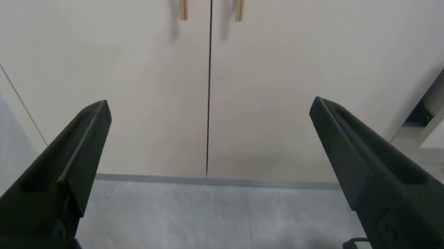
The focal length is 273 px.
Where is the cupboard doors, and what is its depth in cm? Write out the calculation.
Position in the image: (302, 91)
Endpoints: (211, 74), (437, 74)
Apparent size = 437 - 211 = 226 px
True size ≈ 36.7 cm
Depth = focal length × true size / apparent size = 273 × 36.7 / 226 = 44.3 cm
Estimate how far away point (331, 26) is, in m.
0.395
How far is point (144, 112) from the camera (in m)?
0.532
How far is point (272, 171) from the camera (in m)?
0.628
